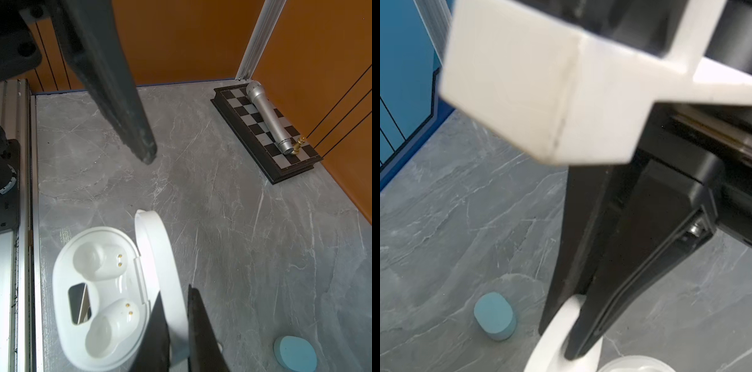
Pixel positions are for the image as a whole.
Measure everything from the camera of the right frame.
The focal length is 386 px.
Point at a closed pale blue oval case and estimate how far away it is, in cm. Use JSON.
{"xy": [496, 315], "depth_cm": 47.5}
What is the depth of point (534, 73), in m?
0.060
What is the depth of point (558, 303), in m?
0.151
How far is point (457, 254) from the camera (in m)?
0.586
